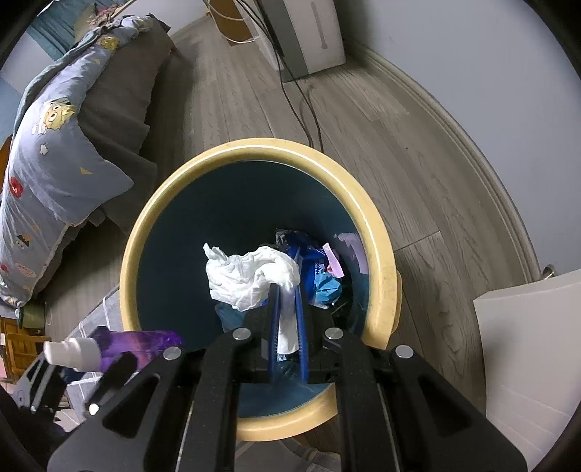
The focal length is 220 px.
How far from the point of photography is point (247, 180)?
8.82 inches

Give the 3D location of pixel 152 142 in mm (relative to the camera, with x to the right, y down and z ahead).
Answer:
(-543, -382, 721)

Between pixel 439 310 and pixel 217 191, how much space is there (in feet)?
1.315

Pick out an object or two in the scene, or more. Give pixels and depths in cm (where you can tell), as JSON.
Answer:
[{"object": "pink scrap", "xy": [333, 263], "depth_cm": 29.0}, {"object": "crumpled white tissue", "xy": [247, 280], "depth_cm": 14.6}, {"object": "patterned blue quilt", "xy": [47, 163]}]

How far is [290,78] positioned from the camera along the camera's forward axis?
582mm

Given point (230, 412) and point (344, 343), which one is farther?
point (344, 343)

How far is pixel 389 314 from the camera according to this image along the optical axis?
0.117m

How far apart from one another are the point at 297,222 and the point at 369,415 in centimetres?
28.2

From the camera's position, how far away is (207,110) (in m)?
0.667

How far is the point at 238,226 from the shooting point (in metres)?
0.302

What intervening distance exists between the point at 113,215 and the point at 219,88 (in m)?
0.609

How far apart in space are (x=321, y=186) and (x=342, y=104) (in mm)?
474

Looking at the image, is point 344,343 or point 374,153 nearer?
point 344,343

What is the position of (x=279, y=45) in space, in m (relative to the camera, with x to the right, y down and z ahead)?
(-0.023, -0.551, 0.462)

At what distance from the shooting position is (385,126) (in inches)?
17.75

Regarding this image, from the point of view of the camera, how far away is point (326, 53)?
51.3 centimetres

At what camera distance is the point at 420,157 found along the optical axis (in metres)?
0.405

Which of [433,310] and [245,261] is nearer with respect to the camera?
[245,261]
